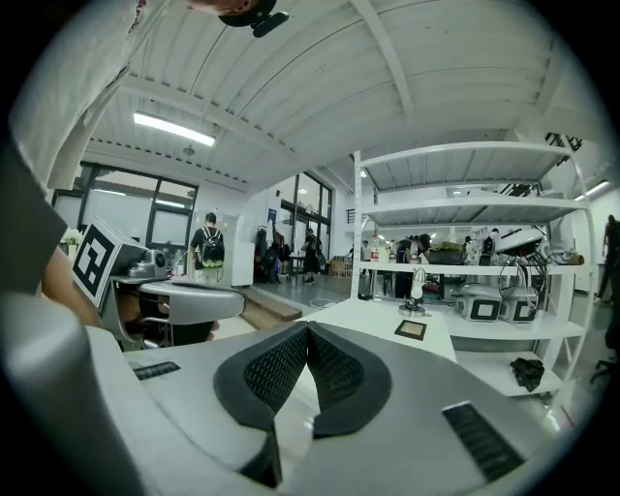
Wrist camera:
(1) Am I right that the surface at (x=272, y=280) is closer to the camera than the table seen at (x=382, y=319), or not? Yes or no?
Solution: no
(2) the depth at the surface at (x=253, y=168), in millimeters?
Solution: Depth: 2832 mm.
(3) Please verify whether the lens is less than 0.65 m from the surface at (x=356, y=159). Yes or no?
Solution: no
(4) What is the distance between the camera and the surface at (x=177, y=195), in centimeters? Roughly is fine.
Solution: About 258 cm.
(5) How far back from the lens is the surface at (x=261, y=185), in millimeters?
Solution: Maybe 3261 mm.
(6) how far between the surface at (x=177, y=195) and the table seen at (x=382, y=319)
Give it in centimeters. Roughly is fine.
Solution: I get 423 cm.
